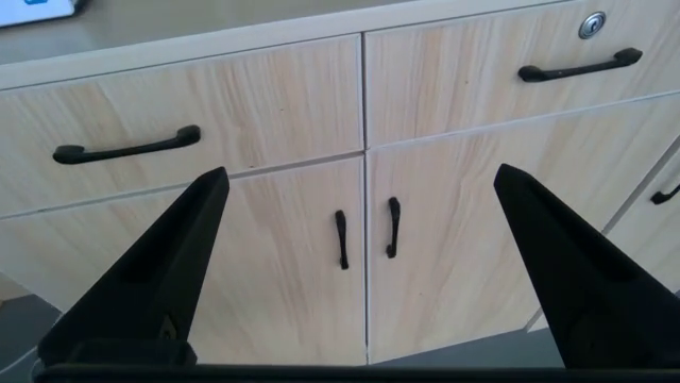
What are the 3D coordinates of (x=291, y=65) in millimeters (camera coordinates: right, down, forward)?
(-45, -117, 328)

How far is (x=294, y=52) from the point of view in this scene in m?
0.318

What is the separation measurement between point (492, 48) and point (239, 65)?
24.7 cm

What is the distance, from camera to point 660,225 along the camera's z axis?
2.199ft

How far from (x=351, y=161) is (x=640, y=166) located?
46.8 cm

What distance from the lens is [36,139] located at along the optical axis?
0.318 m

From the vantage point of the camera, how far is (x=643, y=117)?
456 millimetres

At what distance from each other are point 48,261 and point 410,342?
2.630 ft

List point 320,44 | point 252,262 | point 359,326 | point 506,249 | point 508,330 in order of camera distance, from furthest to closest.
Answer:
point 508,330
point 359,326
point 506,249
point 252,262
point 320,44

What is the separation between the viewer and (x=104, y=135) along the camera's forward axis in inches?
13.09

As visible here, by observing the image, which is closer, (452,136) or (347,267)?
(452,136)

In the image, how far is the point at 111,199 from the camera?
0.398m

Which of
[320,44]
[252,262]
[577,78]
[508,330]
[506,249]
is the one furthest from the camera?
[508,330]

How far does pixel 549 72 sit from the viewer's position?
36.0cm

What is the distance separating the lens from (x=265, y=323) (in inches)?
26.93

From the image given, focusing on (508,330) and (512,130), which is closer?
(512,130)

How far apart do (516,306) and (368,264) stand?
527 millimetres

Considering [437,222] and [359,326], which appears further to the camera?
[359,326]

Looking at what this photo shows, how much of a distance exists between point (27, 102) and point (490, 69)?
43.1 centimetres

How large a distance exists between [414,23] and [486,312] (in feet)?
2.534

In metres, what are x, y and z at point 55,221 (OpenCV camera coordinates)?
(-0.334, 0.039, 0.403)

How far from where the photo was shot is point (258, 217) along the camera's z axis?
1.514ft

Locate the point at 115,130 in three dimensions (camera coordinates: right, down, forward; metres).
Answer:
(-0.216, -0.056, 0.331)
